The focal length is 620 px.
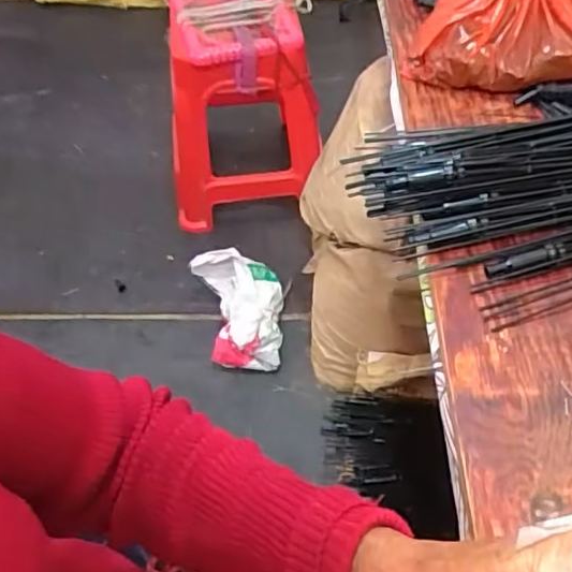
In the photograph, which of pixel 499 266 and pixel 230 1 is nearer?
pixel 499 266

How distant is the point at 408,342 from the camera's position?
1.148 meters

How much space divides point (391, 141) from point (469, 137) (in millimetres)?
91

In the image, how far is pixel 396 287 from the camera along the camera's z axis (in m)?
1.054

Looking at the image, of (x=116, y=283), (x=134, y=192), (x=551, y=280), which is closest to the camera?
(x=551, y=280)

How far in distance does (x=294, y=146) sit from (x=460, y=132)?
894 millimetres

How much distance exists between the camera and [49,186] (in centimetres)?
179.5

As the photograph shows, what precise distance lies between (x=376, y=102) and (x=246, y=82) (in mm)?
405

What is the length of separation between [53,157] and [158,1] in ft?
2.793

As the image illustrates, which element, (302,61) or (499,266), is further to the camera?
(302,61)

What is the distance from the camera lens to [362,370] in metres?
1.219

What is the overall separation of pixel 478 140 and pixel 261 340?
77.9 centimetres

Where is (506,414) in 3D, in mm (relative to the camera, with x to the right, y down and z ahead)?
(179, 105, 498)

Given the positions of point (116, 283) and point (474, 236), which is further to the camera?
point (116, 283)

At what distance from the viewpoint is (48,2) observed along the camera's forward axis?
2.272 m

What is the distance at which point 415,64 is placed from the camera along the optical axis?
0.765 m

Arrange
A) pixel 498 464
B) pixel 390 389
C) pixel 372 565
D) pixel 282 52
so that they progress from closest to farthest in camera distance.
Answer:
pixel 372 565, pixel 498 464, pixel 390 389, pixel 282 52

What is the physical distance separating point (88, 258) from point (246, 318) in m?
0.509

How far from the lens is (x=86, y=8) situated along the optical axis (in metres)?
2.299

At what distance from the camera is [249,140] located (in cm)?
195.0

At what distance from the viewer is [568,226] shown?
588mm

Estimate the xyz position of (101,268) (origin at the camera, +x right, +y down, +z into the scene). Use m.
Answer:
(-0.468, -0.045, 1.595)

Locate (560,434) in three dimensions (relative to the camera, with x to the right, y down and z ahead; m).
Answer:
(0.219, 0.118, 0.486)
